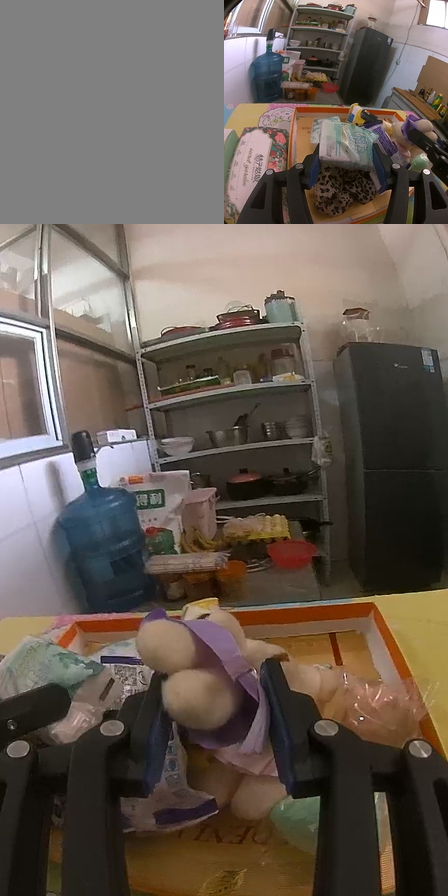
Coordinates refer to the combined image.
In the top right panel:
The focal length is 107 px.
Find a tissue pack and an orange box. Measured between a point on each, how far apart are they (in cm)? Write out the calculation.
Tissue pack: at (345, 144), depth ≈ 10.4 cm
Orange box: at (294, 138), depth ≈ 17.3 cm
Gap across the image ≈ 9.7 cm
Depth gap = 17.3 - 10.4 = 6.9 cm
Straight-line distance = √(gap across the image² + depth gap²) = √(9.7² + 6.9²) = 11.9 cm
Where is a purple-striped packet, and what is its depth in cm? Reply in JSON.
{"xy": [385, 141], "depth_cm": 15.8}
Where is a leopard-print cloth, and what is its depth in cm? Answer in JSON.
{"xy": [340, 189], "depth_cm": 10.6}
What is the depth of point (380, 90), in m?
2.118
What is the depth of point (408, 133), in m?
0.130
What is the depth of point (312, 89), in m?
0.812
